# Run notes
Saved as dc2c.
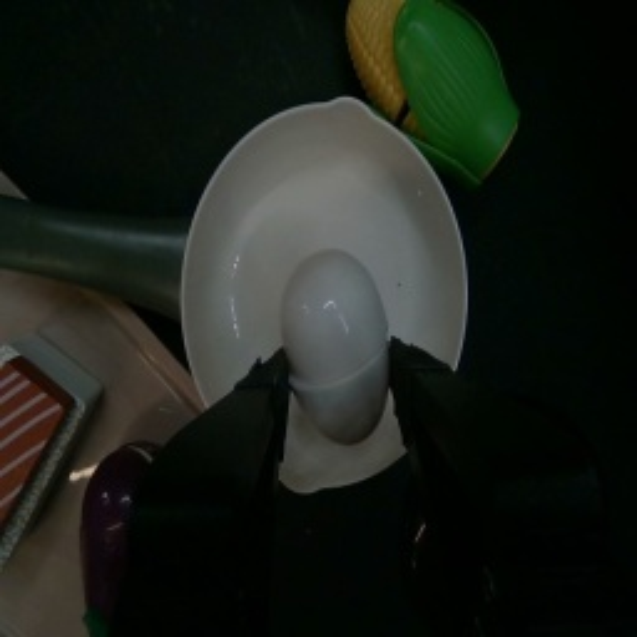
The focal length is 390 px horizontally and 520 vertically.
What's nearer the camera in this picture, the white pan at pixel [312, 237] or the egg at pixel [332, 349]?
the egg

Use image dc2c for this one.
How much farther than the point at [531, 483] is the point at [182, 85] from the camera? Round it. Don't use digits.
nine centimetres

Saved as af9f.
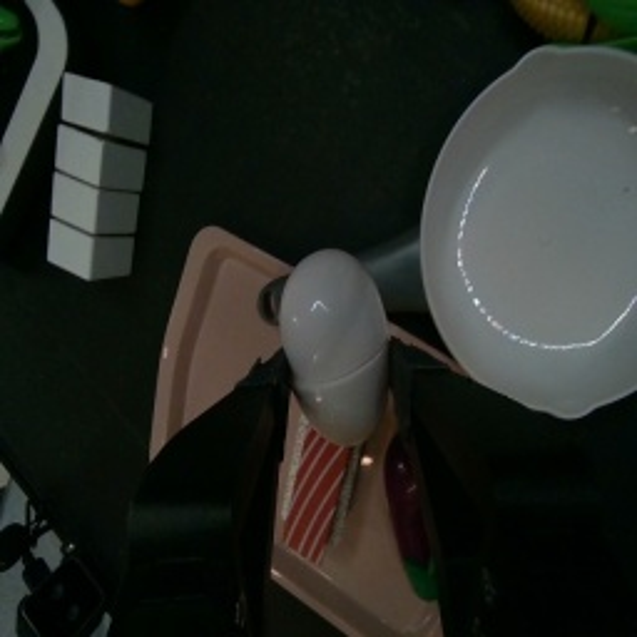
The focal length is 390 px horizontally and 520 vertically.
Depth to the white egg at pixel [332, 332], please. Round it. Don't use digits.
twelve centimetres

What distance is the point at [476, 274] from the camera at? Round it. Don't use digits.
eighteen centimetres

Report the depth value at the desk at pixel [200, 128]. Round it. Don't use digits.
twenty-three centimetres

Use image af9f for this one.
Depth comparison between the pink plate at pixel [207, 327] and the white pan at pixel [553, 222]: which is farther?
the pink plate

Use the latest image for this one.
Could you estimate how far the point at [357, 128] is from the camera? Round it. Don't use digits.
twenty centimetres

